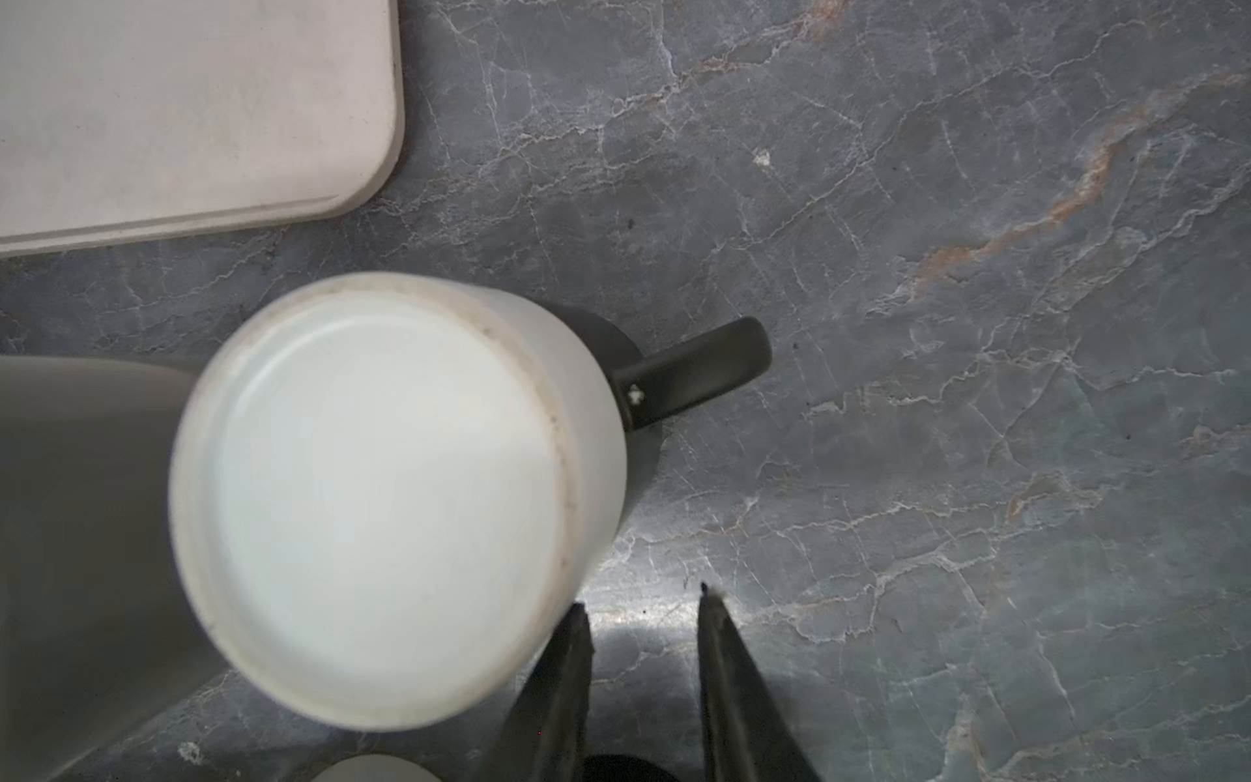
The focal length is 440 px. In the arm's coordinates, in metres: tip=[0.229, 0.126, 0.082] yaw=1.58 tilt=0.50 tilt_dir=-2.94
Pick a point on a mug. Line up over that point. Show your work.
Mug: pixel (419, 438)
Spot straight below the gripper: (657, 523)
Offset right in the picture: about -0.031 m
Offset up in the picture: about 0.040 m
Picture right, in the arm's axes = (cos(yaw), sin(yaw)) = (cos(1.58), sin(1.58)) = (-0.009, 1.000)
Picture up, in the arm's axes = (-sin(yaw), cos(yaw)) = (-1.000, -0.009)
Move = offset right * picture right + offset up * picture up = -0.031 * (-0.009, 1.000) + 0.040 * (-1.000, -0.009) = (-0.040, -0.031) m
New position = tip + move = (0.229, 0.126) + (-0.040, -0.031) = (0.189, 0.095) m
Distance to move = sqrt((-0.040)^2 + (-0.031)^2) = 0.051 m
Lined up already (within 0.02 m)? 0.051 >= 0.02, so no
